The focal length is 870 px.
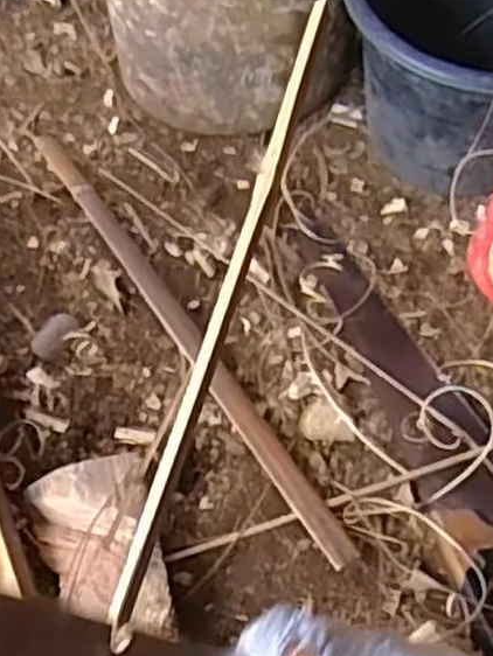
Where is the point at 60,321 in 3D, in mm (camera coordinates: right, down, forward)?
(-184, -6, 857)

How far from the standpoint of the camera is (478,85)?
78.3 centimetres

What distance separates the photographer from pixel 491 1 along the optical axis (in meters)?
0.980

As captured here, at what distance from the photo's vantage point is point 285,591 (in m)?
0.727

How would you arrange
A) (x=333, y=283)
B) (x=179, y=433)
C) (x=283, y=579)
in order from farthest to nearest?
(x=333, y=283) → (x=283, y=579) → (x=179, y=433)

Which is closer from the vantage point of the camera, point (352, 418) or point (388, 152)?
point (352, 418)

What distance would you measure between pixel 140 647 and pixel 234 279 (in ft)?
0.473

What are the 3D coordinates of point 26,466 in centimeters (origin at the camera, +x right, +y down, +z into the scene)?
(-19.9, 12.5, 77.1)

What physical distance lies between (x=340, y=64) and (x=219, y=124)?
155 millimetres

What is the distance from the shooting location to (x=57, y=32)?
1.093 meters

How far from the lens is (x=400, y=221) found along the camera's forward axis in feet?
3.094

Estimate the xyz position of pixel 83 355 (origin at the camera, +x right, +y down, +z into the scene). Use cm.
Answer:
(-15.7, 2.7, 83.5)

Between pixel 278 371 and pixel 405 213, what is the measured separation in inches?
9.49

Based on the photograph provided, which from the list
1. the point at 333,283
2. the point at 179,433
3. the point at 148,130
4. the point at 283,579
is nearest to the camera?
the point at 179,433

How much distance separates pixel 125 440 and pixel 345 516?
21.5 centimetres

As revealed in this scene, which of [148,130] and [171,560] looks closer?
[171,560]

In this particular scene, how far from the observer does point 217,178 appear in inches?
37.80

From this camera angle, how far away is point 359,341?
855 mm

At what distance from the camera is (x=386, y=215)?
94.5cm

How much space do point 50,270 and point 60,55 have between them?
32.5 centimetres

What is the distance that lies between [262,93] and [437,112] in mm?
197

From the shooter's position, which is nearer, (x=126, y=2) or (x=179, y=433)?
(x=179, y=433)

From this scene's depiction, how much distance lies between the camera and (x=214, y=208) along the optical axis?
0.944m
